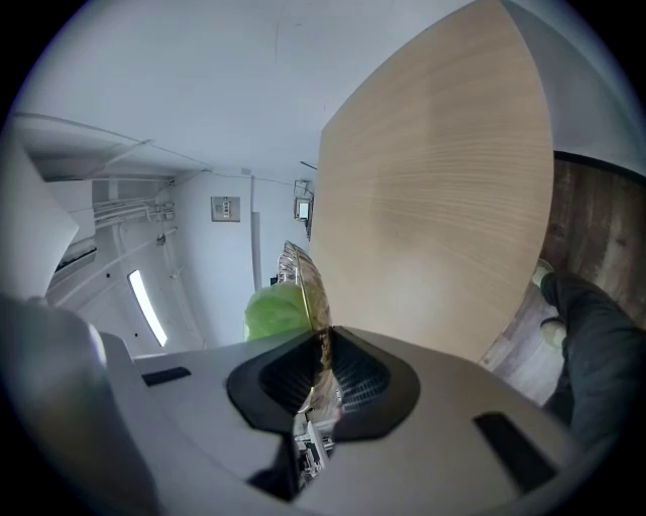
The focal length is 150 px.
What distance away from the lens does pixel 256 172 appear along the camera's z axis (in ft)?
7.59

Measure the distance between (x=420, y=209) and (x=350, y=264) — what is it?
0.28 metres

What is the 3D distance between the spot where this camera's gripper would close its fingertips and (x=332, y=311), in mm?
556

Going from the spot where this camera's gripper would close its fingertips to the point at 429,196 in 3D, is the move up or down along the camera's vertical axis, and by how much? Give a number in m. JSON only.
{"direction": "up", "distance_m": 0.153}

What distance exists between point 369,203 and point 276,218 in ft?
8.95

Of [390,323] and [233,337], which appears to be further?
[233,337]

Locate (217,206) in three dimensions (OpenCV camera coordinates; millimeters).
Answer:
(-1967, -910, 2330)

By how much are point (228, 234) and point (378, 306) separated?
9.946 ft

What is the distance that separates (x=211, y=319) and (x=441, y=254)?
4452 mm

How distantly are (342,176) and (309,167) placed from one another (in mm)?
1595

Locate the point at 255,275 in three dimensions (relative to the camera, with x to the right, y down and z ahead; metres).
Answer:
(-1.534, 0.424, 3.119)

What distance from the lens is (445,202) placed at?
186 mm

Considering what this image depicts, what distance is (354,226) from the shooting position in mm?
453

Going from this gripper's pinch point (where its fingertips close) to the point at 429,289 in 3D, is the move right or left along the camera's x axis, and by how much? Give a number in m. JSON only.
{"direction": "right", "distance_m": 0.176}

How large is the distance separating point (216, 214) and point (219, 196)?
1.107 ft

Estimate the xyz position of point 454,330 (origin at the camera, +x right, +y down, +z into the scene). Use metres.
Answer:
(0.187, 0.108, 0.169)

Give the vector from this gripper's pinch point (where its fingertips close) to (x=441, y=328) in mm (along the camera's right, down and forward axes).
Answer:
(187, 59, 83)

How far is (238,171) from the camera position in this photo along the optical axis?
2175 millimetres

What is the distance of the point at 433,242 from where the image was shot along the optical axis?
0.696 ft

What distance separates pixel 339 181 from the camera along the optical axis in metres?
0.55

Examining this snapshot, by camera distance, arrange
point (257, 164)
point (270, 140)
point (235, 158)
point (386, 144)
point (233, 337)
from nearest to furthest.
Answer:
point (386, 144)
point (270, 140)
point (235, 158)
point (257, 164)
point (233, 337)

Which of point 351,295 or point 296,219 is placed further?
point 296,219

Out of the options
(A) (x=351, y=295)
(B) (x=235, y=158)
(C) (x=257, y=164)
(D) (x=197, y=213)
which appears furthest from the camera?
(D) (x=197, y=213)

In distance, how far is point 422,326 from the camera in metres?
0.23

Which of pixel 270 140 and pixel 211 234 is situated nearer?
pixel 270 140

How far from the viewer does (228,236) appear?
2593 mm

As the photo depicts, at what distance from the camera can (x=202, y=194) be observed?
2.15m
